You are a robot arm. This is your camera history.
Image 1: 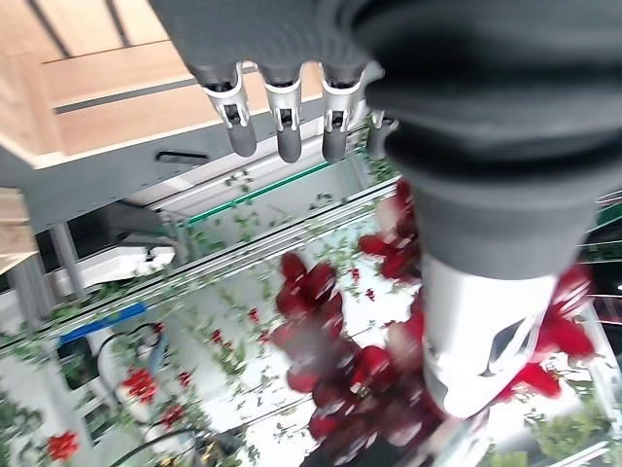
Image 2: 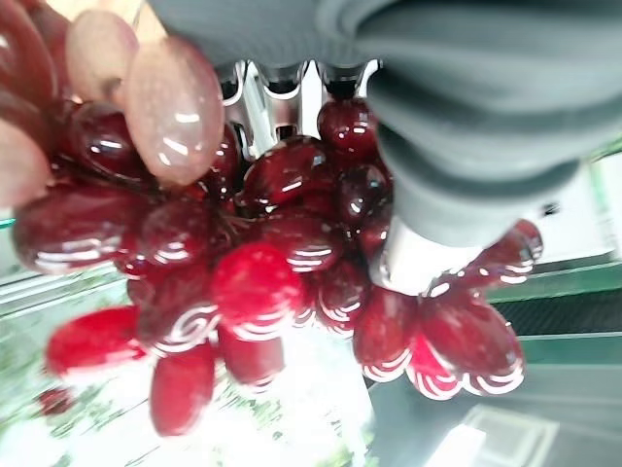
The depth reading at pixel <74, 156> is 9.4 cm.
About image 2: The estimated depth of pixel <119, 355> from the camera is 10.5 cm.
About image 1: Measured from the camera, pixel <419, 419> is 15.0 cm away.
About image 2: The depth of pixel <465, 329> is 9.9 cm.
